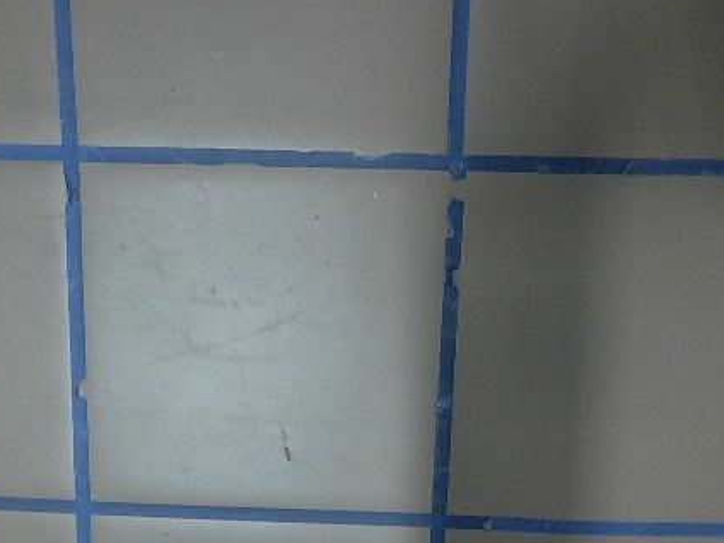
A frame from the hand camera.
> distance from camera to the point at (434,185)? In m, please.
0.492
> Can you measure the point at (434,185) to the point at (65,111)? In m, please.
0.233
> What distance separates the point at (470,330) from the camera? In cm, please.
50.8
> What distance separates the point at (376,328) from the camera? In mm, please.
508
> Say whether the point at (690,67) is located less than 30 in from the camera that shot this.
yes
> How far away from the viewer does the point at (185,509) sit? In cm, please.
53.3
